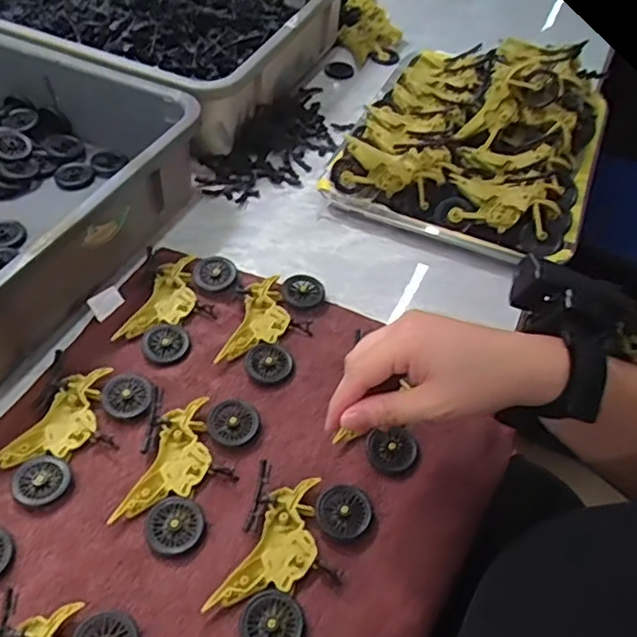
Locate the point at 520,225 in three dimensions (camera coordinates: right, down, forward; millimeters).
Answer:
(199, -92, 623)

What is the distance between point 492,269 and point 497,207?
6.5 centimetres

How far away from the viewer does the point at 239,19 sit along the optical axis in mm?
771

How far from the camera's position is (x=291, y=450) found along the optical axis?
0.464 meters

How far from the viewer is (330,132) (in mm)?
749

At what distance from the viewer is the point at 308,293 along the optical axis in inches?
22.15

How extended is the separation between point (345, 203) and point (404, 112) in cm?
16.7

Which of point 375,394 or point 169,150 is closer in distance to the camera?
point 375,394

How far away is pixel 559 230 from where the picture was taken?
62.6cm

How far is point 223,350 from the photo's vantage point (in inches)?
20.18

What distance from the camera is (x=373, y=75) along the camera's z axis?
0.876m

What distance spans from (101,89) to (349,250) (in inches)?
11.70

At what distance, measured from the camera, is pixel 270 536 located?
0.417 metres

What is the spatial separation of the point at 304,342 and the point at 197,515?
0.168 meters

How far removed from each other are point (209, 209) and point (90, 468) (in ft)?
0.983

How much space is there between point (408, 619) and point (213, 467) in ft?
0.536

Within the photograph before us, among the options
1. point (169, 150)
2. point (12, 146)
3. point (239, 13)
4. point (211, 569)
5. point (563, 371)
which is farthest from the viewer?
point (239, 13)

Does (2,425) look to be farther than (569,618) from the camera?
Yes

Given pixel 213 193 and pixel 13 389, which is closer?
pixel 13 389

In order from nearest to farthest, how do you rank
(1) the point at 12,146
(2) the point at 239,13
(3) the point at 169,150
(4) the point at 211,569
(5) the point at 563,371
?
(5) the point at 563,371
(4) the point at 211,569
(3) the point at 169,150
(1) the point at 12,146
(2) the point at 239,13

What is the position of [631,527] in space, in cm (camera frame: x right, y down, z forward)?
(18.1, 12.1, 36.7)

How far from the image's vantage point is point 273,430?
477 millimetres

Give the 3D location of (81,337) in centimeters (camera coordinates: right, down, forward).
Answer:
(-19.1, 1.5, 51.1)
